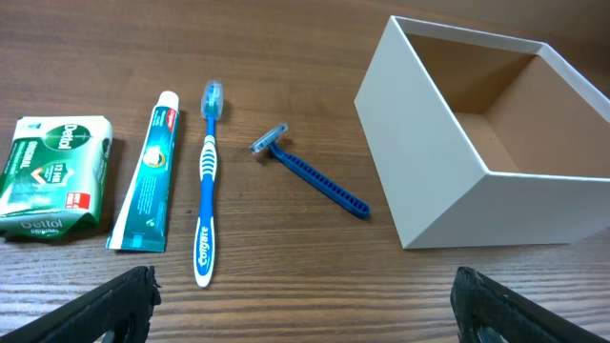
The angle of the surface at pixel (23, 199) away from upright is 85 degrees.
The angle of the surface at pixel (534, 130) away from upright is 1 degree.
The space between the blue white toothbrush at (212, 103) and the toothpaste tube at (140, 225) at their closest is 1.8 cm.
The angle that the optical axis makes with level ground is 50 degrees.
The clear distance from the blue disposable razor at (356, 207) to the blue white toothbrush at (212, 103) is 2.8 cm.
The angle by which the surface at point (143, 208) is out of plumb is 81 degrees.
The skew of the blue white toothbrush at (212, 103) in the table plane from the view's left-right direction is 81 degrees.
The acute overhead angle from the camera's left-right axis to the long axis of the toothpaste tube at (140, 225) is 82 degrees.
